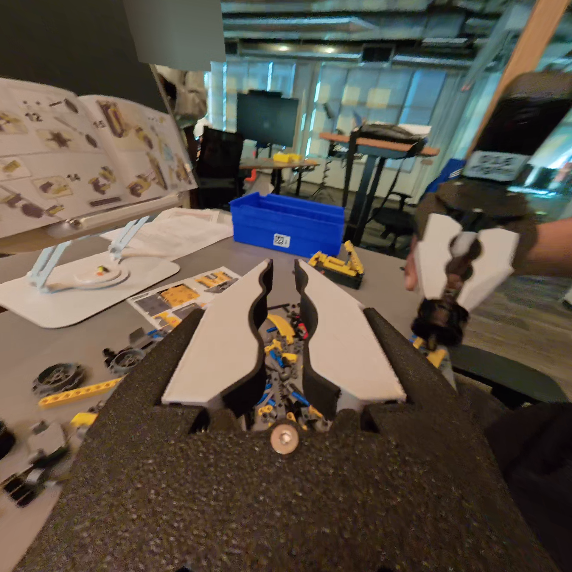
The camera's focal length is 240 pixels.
Which of point <407, 214> or point <187, 322> is the shorter distance from the camera?
point <187, 322>
Which lies at the greater depth: point <553, 287> or point <41, 430>?
point <553, 287>
So how far away from us is point <207, 211> in this picture in inches? A rough figure will do.
33
